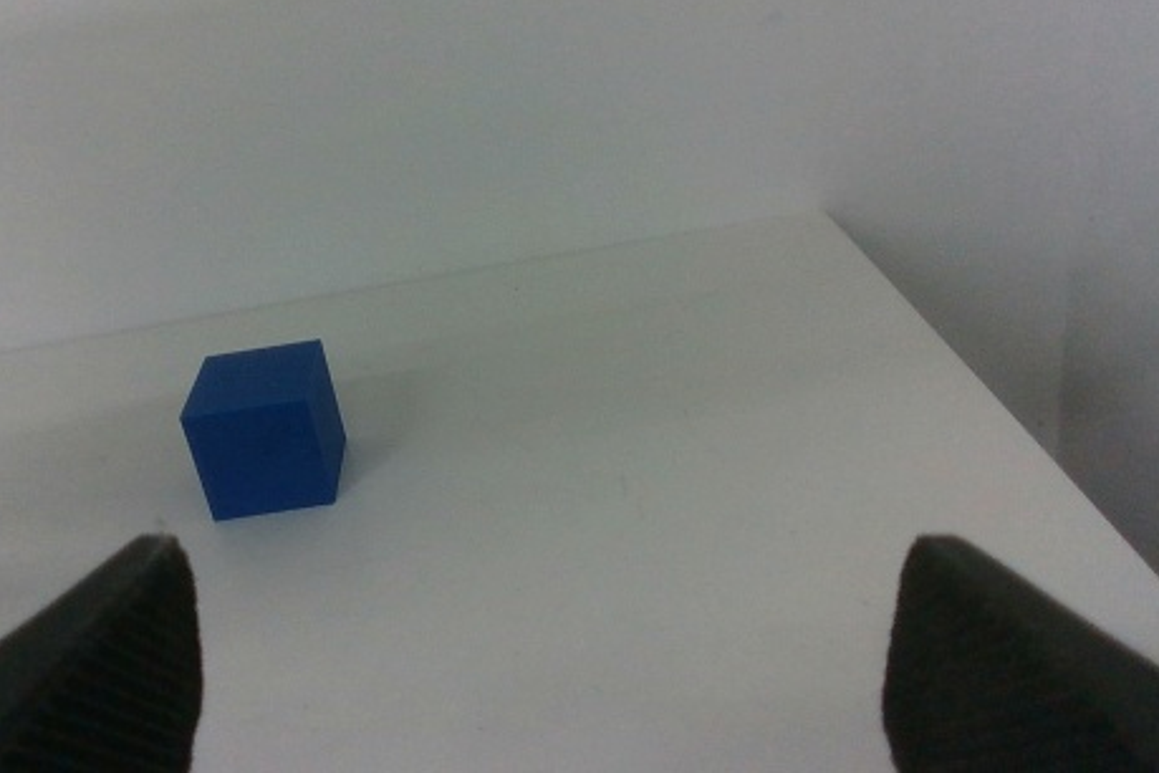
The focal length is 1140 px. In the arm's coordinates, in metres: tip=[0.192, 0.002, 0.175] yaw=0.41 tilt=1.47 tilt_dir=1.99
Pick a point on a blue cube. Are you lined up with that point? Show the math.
Blue cube: at (263, 430)
Spot straight below the gripper: below the picture
Offset right in the picture ~ -0.111 m
Offset up in the picture ~ 0.289 m
Picture right, in the arm's axes = (cos(yaw), sin(yaw)) = (cos(0.41), sin(0.41)) = (0.917, 0.399)
Picture up, in the arm's axes = (-sin(yaw), cos(yaw)) = (-0.399, 0.917)
Move = offset right * picture right + offset up * picture up = -0.111 * (0.917, 0.399) + 0.289 * (-0.399, 0.917) = (-0.217, 0.221) m
Goal = tip + move = (0.192, 0.002) + (-0.217, 0.221) = (-0.025, 0.223) m
Length of the move = sqrt((-0.217)**2 + 0.221**2) = 0.310 m
Lined up (within 0.02 m)? 0.310 >= 0.02, so no
